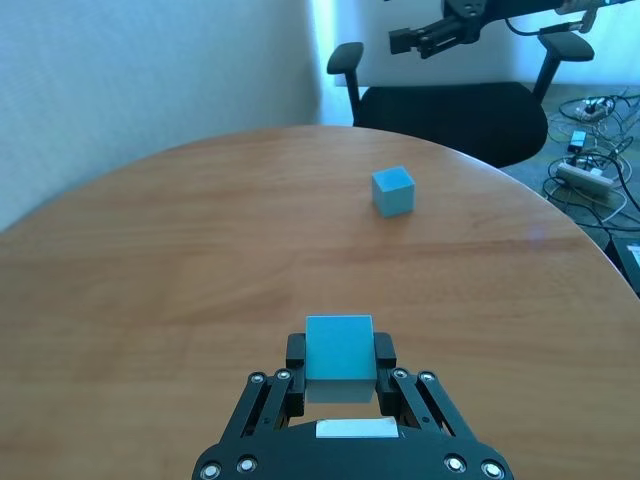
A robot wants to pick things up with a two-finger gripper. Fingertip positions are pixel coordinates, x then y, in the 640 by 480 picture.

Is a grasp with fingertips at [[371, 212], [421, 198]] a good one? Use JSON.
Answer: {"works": true}

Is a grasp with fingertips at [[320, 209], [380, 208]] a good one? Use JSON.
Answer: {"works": false, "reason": "finger_hits_object"}

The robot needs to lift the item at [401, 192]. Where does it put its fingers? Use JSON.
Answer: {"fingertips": [[365, 206], [419, 192]]}

